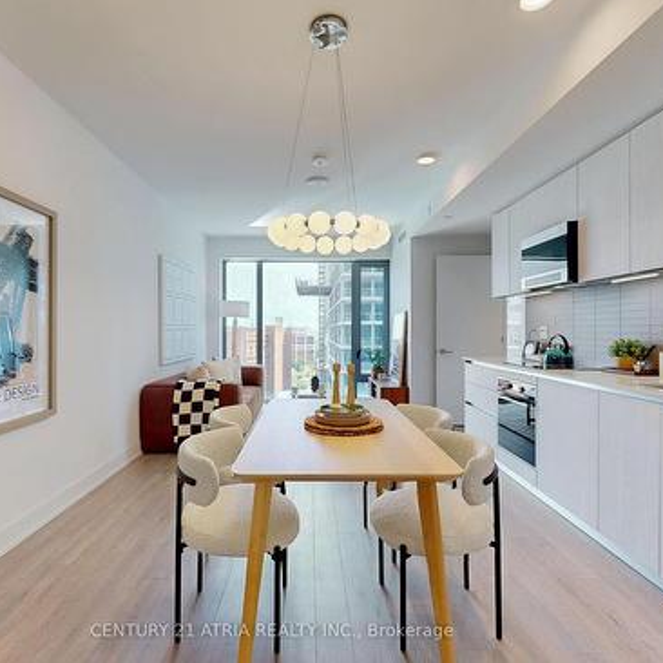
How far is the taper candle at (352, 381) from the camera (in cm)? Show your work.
Opposite edges: (352, 361), (351, 406)
Physical size ≈ 21.2 cm
Size in pixels = √((352 - 351)² + (406 - 361)²) = 45 px
Focal length ≈ 480 px
Distance = focal length × physical size / size in pixels = 480 × 21.2 / 45 = 226.1 cm
